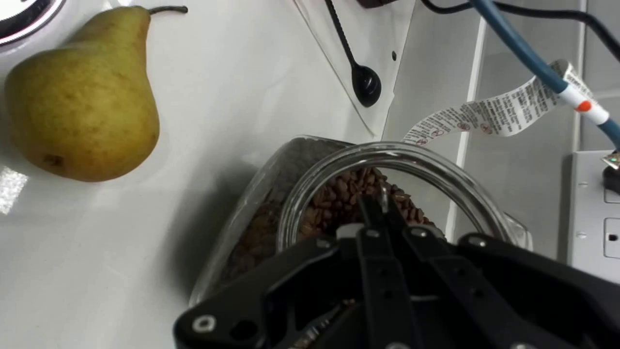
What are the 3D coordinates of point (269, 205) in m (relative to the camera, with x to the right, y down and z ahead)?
(-0.026, 0.017, 0.213)

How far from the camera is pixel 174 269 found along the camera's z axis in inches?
9.84

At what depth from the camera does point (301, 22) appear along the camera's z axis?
0.347m

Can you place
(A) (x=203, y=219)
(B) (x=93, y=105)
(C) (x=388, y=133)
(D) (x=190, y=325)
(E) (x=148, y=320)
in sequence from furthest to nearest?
(C) (x=388, y=133), (A) (x=203, y=219), (E) (x=148, y=320), (B) (x=93, y=105), (D) (x=190, y=325)

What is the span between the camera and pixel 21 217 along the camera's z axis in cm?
18.6

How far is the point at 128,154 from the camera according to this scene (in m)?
0.172

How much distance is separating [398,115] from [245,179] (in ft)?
0.837

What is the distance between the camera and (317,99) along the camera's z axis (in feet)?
1.206

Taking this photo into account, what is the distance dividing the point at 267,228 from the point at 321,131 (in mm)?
191

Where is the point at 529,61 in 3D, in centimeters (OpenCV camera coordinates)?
(13.6, -7.3, 22.4)

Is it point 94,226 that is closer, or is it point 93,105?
point 93,105

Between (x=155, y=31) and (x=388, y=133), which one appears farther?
(x=388, y=133)

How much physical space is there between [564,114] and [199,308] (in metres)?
0.390

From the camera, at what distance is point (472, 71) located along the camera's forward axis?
43.7cm

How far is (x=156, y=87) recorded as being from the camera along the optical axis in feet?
0.786

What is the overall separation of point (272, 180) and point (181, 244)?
87 mm

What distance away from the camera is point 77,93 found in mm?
153

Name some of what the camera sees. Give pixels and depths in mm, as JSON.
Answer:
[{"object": "pear", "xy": [82, 101], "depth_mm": 154}, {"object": "container", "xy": [256, 218], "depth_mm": 212}]
